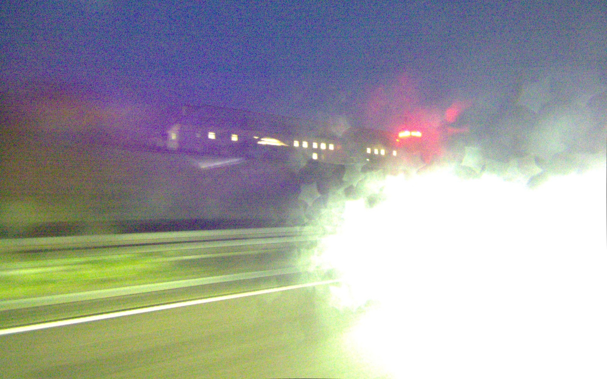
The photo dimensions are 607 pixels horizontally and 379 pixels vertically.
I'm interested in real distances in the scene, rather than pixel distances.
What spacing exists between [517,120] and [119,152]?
21.9 metres

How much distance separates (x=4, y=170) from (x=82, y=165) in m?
1.01

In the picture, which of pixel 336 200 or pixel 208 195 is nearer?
pixel 208 195

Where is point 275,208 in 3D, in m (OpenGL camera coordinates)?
(-0.70, -0.39, -7.26)

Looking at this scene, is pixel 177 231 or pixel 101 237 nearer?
pixel 101 237

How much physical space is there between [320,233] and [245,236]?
163cm

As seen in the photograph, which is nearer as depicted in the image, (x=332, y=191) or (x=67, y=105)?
(x=67, y=105)

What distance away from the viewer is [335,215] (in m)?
8.08

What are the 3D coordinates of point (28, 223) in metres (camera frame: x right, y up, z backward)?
(-4.48, -0.49, -5.03)

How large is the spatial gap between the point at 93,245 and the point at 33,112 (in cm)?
244

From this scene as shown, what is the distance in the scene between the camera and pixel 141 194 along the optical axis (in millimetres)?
5842

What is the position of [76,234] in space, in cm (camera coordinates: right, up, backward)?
(-341, -62, -464)

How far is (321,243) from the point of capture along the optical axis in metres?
7.52

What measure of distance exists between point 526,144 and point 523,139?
218 mm

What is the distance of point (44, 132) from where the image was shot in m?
5.26

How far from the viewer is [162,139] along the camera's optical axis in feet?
19.8

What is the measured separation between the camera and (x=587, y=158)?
16411mm

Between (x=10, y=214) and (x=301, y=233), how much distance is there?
4853mm

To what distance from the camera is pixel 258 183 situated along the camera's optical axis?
7015 millimetres

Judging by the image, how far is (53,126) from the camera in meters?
5.20

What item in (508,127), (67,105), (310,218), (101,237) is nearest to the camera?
(101,237)

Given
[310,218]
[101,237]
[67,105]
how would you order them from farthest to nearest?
[310,218] → [67,105] → [101,237]

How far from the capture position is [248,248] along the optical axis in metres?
6.90
